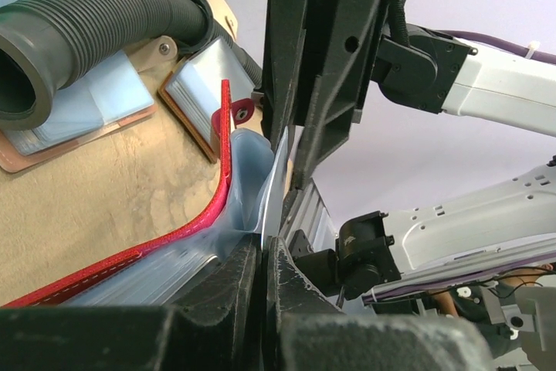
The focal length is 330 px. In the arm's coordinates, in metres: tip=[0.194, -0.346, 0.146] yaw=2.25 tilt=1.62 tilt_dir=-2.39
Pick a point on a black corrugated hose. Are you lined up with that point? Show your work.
Black corrugated hose: pixel (100, 25)
Spot straight below the gripper: (70, 315)
Offset right in the picture ≈ -0.099 m, ignoring height (the point only appears right of the landing spot because of the viewpoint)
Offset up in the picture ≈ 0.132 m
Picture right, in the arm's axes = (cos(yaw), sin(yaw)) = (cos(2.25), sin(2.25)) = (-0.628, 0.778)
Picture up, in the arm's axes = (-sin(yaw), cos(yaw)) = (-0.778, -0.628)
Move = offset right × picture right + offset up × picture up = -0.099 × (-0.628, 0.778) + 0.132 × (-0.778, -0.628) = (-0.041, -0.160) m
Target = tip + move = (0.194, -0.346) + (-0.041, -0.160) = (0.153, -0.506) m
Length of the move = √((-0.041)² + (-0.160)²) = 0.165 m
Lined up (within 0.02 m)? 0.165 ≥ 0.02, so no
